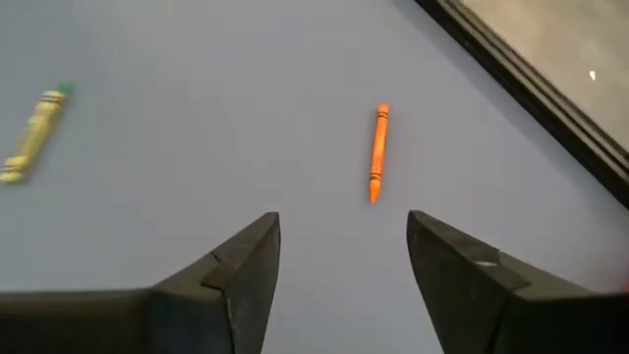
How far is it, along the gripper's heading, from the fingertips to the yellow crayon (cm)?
15

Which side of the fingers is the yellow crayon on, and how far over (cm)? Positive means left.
+23

